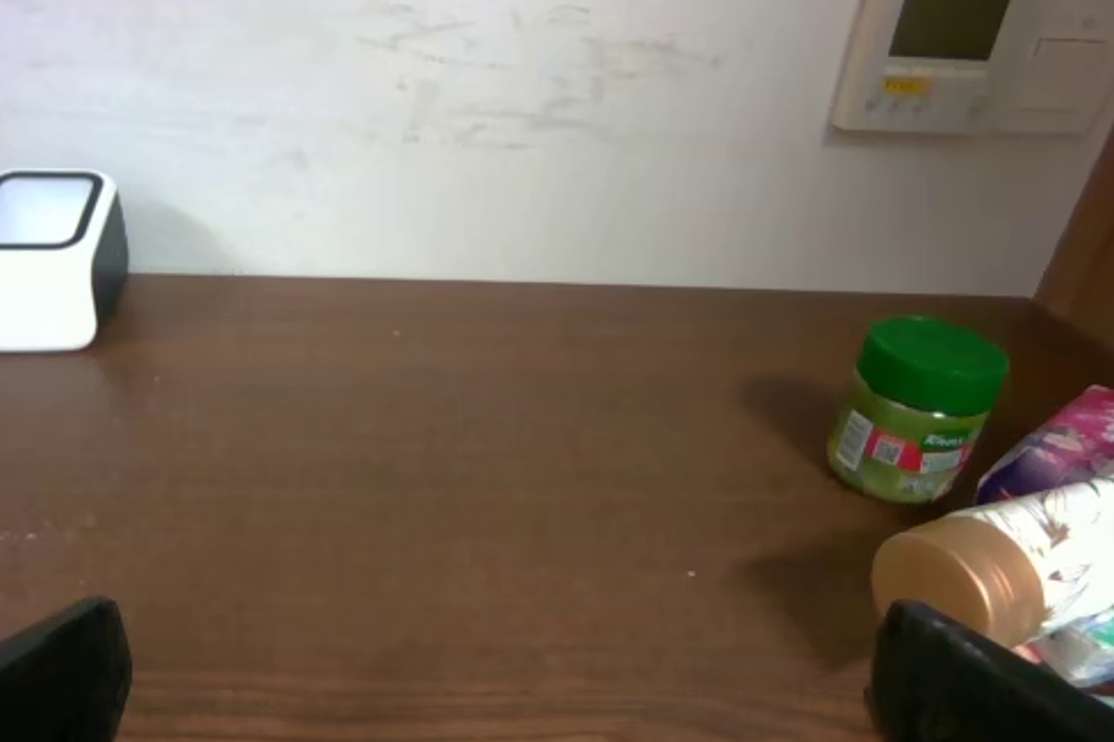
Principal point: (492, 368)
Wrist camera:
Report the vector from the camera to the green-lidded jar as three numbers in centimeters, with axes x right, y down, z forward.

21.1, 0.1, 35.1

